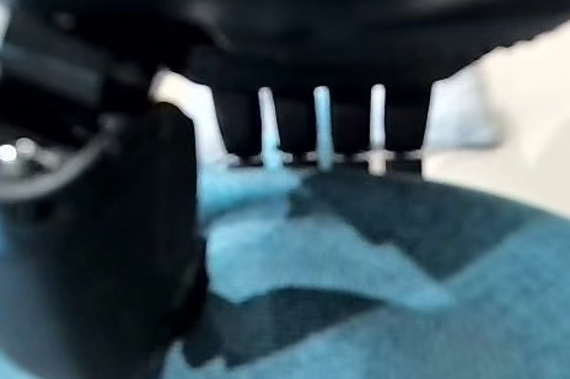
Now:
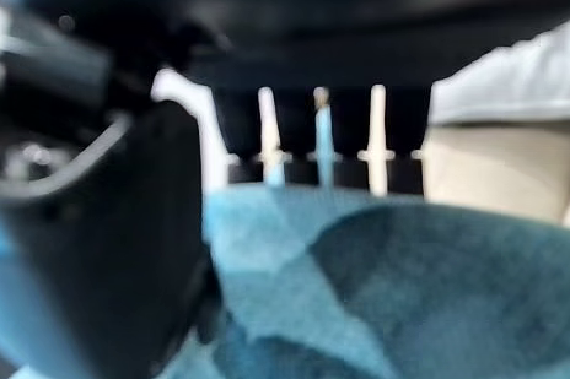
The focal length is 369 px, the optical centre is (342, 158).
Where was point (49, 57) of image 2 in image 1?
moved
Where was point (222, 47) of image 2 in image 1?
on the gripper
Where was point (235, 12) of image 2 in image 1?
on the gripper
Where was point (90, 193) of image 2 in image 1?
on the gripper
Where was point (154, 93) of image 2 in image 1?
on the gripper
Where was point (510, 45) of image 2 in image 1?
on the gripper
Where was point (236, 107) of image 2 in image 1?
on the gripper
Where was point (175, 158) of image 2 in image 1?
on the gripper
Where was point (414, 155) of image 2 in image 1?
on the gripper
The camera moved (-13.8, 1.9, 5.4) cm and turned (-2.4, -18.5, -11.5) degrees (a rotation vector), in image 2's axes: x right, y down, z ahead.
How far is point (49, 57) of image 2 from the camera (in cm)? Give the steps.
Match in image 1: it moved, so can't triangulate
Depth by eye ≈ 5.2 cm
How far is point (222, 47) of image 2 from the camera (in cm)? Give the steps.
Match in image 1: it moves with the camera, so can't triangulate
Depth by eye ≈ 6.2 cm
